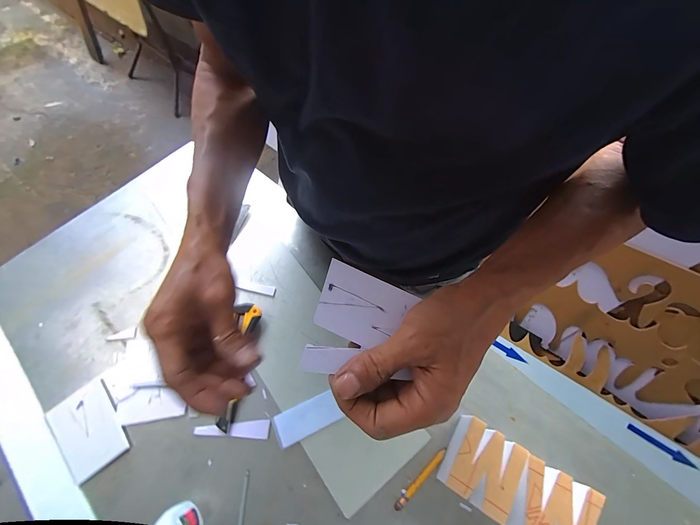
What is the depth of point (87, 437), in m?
0.390
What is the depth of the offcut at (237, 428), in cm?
39.5
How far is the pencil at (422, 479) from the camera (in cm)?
37.3
